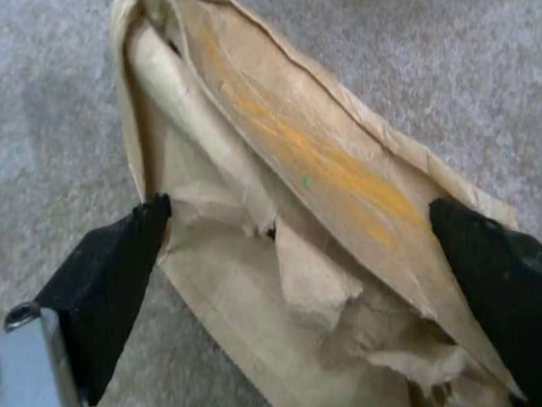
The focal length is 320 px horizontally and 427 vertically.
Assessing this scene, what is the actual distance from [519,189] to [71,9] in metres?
0.272

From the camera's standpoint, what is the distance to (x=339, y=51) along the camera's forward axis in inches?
7.44

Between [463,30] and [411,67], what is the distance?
0.043 meters

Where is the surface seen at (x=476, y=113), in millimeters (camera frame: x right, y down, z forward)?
(110, -36, 169)

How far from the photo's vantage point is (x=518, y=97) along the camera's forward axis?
0.564 ft

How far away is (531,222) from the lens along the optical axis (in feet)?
0.476

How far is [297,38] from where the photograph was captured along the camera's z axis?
0.638 ft

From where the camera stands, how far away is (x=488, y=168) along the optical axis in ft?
0.516

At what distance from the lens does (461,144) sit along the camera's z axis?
164 millimetres

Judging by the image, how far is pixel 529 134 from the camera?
0.163 metres

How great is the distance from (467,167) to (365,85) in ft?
0.203

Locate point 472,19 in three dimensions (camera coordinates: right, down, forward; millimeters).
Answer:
(125, -86, 197)

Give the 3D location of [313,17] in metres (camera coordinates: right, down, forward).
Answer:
(0.027, -0.087, 0.199)

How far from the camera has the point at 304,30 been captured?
0.644 ft

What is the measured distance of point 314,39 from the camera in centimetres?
19.4

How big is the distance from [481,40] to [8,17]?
0.297m
